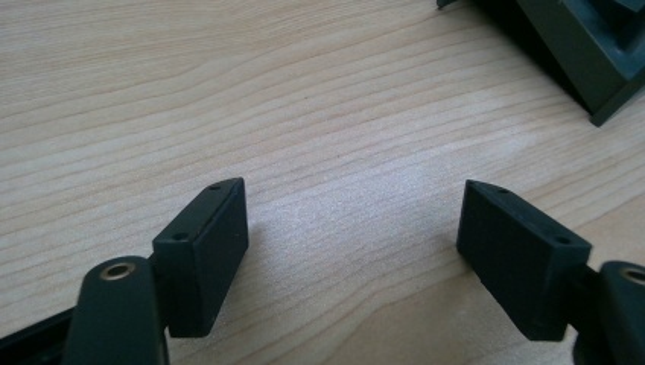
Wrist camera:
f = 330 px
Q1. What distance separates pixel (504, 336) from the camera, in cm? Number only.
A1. 9.5

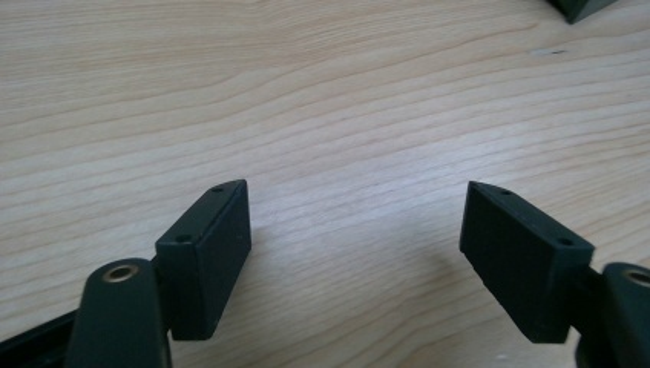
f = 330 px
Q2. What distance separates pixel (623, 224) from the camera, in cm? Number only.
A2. 12.2

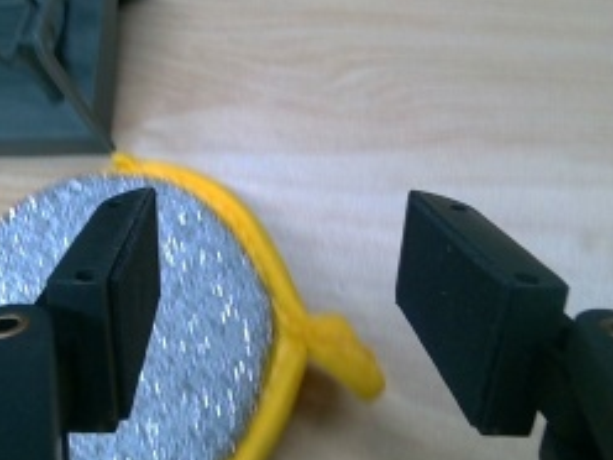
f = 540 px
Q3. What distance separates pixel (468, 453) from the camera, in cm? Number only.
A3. 15.1

